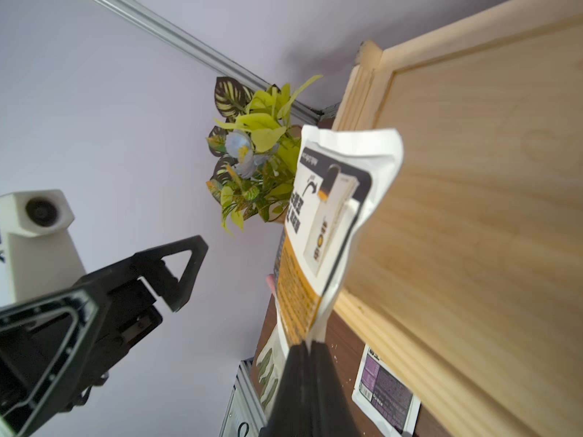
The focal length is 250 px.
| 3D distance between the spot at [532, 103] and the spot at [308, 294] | 11.9cm |
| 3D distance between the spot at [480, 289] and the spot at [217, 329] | 71.7cm |
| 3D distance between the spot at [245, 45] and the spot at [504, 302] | 61.0cm |
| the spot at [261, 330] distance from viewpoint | 70.7cm |
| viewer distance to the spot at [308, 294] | 9.2cm |
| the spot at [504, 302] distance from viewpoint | 9.3cm |
